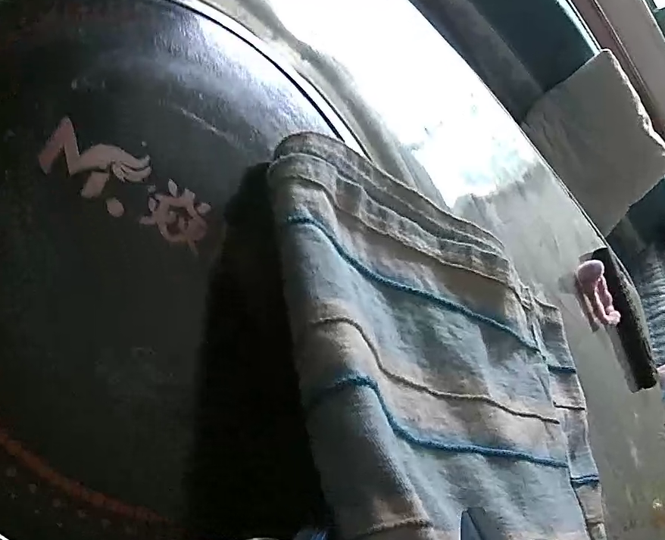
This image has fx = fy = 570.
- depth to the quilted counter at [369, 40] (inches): 13.8
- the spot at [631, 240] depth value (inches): 84.6
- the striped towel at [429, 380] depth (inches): 8.3
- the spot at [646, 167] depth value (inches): 73.9
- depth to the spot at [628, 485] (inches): 16.1
